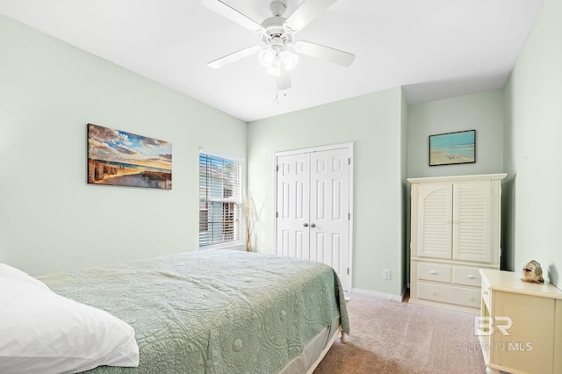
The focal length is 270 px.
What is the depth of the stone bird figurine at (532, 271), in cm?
187.2
